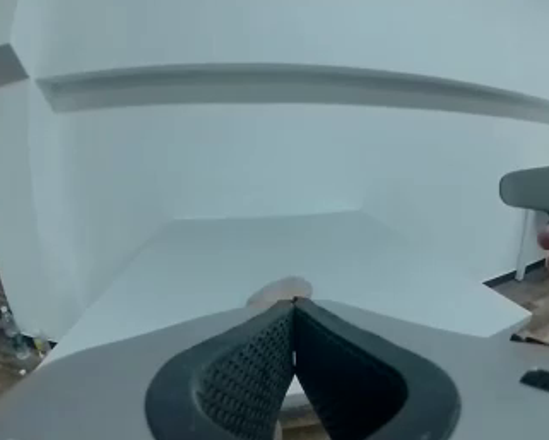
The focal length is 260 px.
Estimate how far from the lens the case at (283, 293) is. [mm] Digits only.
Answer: 562
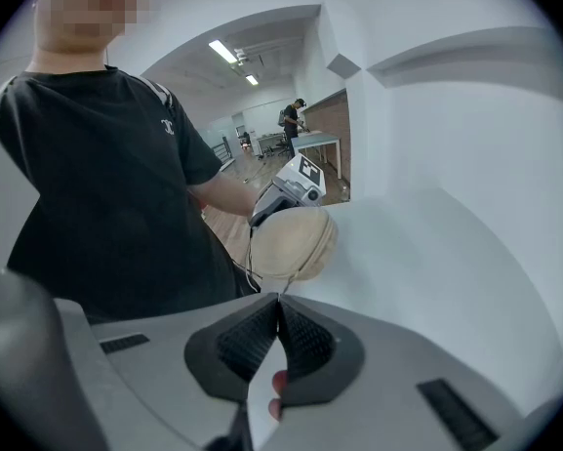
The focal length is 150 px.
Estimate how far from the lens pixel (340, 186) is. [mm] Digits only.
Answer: 2264
